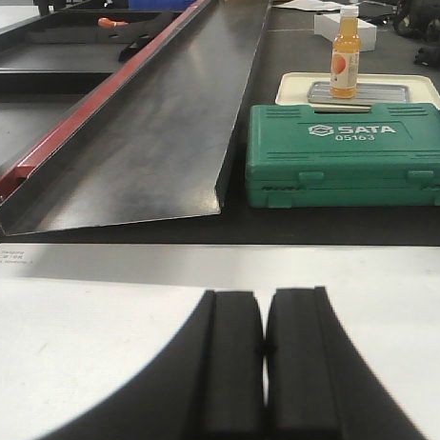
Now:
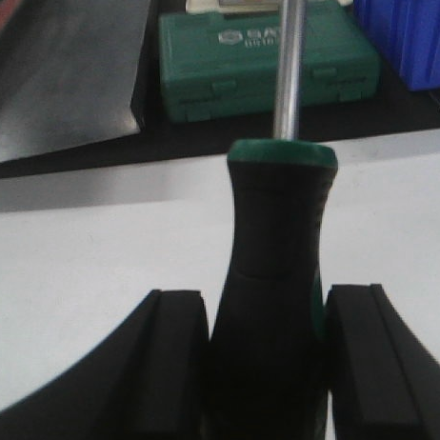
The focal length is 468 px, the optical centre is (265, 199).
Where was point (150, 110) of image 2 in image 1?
[232, 192]
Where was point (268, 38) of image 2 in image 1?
[360, 134]
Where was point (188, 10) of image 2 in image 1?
[278, 103]
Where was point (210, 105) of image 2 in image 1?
[293, 194]
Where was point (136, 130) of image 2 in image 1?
[216, 210]
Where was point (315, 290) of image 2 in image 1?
on the gripper
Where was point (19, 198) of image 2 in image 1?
[87, 267]
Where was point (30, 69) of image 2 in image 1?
[122, 142]
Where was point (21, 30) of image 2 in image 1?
[120, 106]
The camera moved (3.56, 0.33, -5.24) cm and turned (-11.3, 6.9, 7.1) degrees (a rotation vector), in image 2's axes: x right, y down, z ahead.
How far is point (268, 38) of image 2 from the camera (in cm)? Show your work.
In image 1: (360, 134)
Lens distortion: small
Corrected for the turn = (360, 134) rotated by (11.3, -6.9, -7.1) degrees = (291, 30)
Parallax in x = 291 - 268 = 23 px
Pixels from centre = 291 - 265 = 26 px
Depth = (focal length * move right - pixels from centre * move ahead) / parallax = (468 * 3.56 - 26 * (-5.24)) / 23 = (1666.08 - (-136.24)) / 23 = 1802.32 / 23 = 78.4 cm
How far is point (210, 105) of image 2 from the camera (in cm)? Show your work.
In image 1: (293, 194)
Lens distortion: small
Corrected for the turn = (293, 194) rotated by (11.3, -6.9, -7.1) degrees = (230, 100)
Parallax in x = 230 - 210 = 20 px
Pixels from centre = 230 - 265 = -35 px
Depth = (focal length * move right - pixels from centre * move ahead) / parallax = (468 * 3.56 - (-35) * (-5.24)) / 20 = (1666.08 - 183.4) / 20 = 1482.68 / 20 = 74.1 cm
